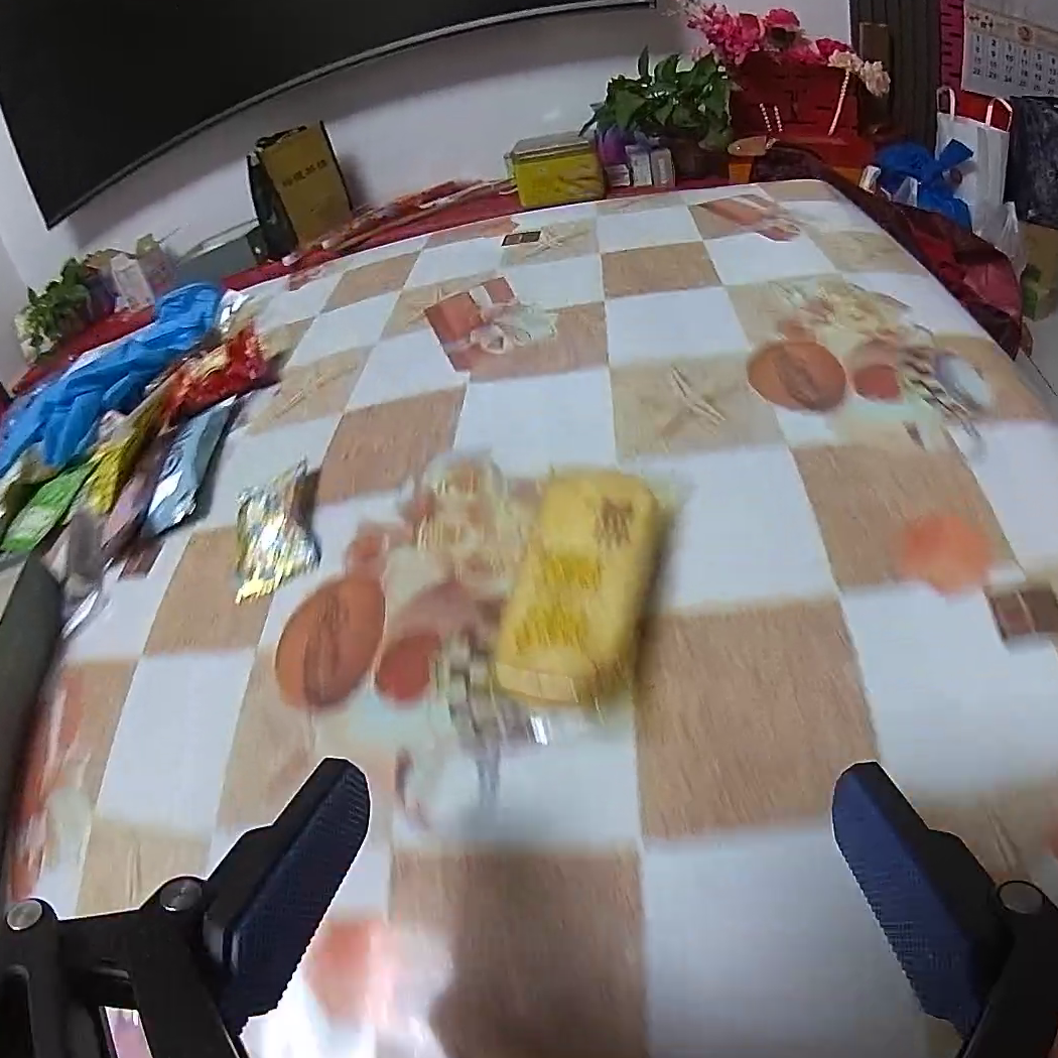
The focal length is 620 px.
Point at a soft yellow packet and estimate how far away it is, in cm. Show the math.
Pixel: (581, 583)
Endpoints: (514, 574), (646, 605)
Apparent span = √((646 - 514)² + (605 - 574)²) = 136 px
Actual span ≈ 3.9 cm
Distance from the camera = focal length × actual span / apparent span = 620 × 3.9 / 136 = 17.8 cm
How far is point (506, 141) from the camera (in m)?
1.23
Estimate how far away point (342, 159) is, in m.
1.23
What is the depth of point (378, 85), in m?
1.07
